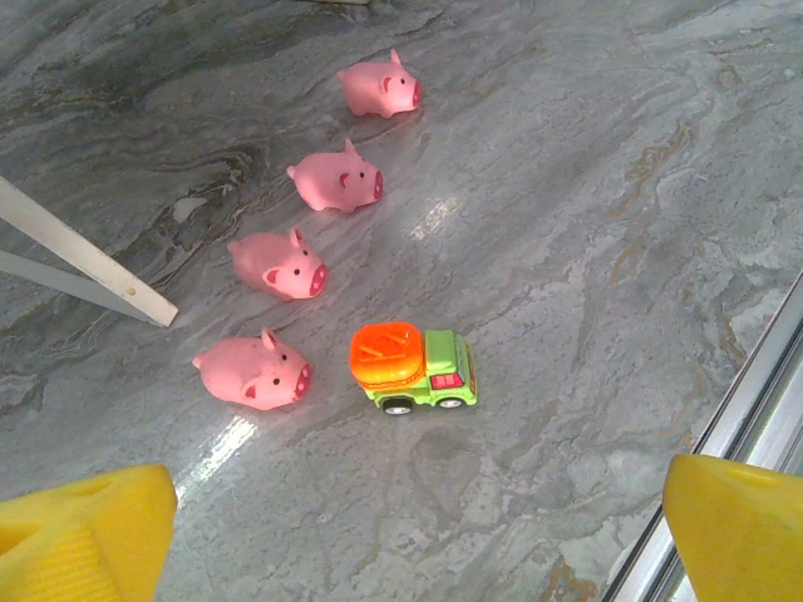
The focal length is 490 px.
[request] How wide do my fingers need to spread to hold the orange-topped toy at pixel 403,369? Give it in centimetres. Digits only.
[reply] 5.0
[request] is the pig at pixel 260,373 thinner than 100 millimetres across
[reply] yes
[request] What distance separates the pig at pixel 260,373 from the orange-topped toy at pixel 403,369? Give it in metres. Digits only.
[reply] 0.064
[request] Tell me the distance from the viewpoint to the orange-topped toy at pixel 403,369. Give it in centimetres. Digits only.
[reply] 19.1
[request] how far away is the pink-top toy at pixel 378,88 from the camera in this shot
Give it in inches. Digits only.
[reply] 11.4
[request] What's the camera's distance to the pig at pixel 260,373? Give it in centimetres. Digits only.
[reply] 21.0
